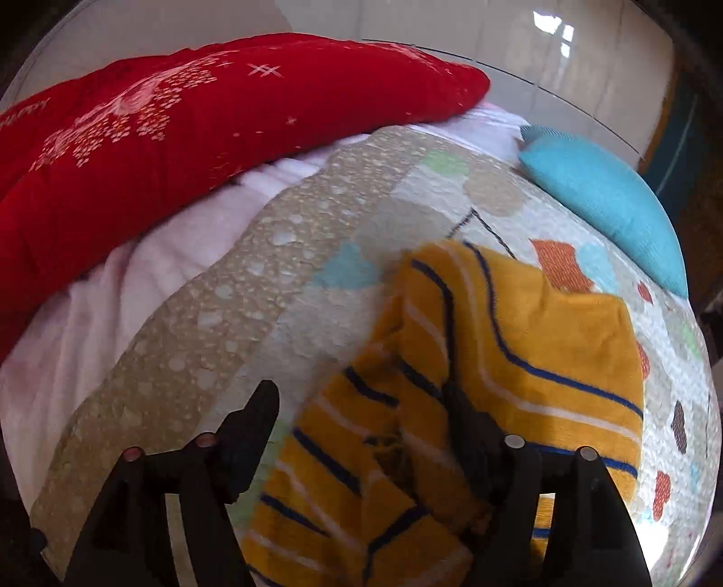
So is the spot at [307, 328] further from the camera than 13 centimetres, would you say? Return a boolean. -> true
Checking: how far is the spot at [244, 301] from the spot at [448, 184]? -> I get 27 centimetres.
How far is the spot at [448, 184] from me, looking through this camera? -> Approximately 31 centimetres.
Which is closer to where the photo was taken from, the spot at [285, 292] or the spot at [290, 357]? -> The spot at [290, 357] is nearer.
